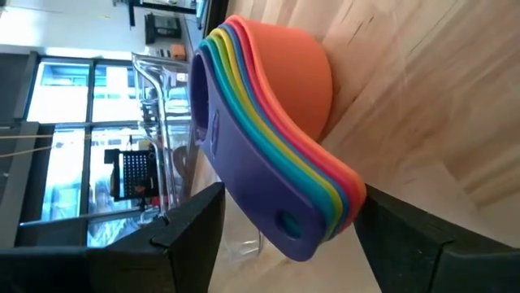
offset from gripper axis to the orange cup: right: 0.3 centimeters / up: 4.5 centimeters
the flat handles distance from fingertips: 2.9 centimeters
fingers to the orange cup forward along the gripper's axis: 3.0 centimeters
